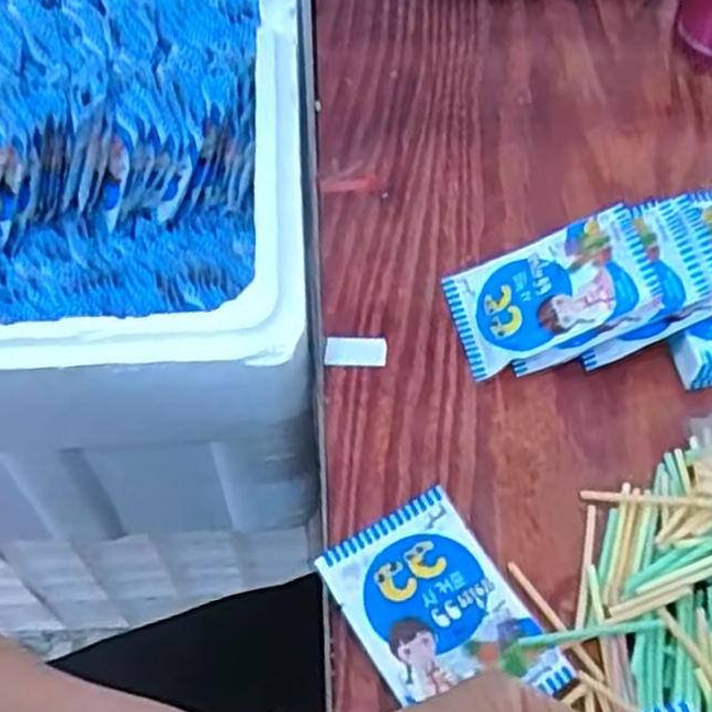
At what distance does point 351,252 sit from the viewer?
0.510 meters

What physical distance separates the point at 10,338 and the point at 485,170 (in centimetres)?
29.4

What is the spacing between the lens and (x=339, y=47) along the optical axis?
61.6cm

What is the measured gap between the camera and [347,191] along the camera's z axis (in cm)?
53.8

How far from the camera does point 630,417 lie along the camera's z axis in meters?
0.446

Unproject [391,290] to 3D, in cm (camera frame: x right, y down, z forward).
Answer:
(2.0, -3.7, 49.5)

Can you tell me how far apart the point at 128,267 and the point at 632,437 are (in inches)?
14.64

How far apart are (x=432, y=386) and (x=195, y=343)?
0.124 metres

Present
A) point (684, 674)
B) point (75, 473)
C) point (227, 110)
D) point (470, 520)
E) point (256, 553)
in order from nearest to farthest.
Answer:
1. point (684, 674)
2. point (470, 520)
3. point (75, 473)
4. point (227, 110)
5. point (256, 553)

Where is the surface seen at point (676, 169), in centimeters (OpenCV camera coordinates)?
(19.9, -11.6, 54.7)

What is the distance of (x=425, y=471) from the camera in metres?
0.433

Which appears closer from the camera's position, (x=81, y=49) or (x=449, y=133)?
(x=449, y=133)

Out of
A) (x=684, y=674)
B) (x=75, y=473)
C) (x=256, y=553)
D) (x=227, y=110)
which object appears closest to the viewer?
(x=684, y=674)

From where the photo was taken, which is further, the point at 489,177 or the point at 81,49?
the point at 81,49

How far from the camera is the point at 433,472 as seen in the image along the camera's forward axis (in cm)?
43.4

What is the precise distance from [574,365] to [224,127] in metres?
0.289

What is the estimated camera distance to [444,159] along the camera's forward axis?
1.801ft

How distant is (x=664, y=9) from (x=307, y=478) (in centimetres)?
40.2

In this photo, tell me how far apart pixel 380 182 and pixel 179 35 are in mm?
206

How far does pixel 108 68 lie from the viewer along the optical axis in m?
0.622

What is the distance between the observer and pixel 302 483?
1.840ft

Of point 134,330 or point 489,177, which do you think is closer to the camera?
point 134,330

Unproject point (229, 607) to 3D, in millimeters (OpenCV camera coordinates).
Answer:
(-84, 168, 585)
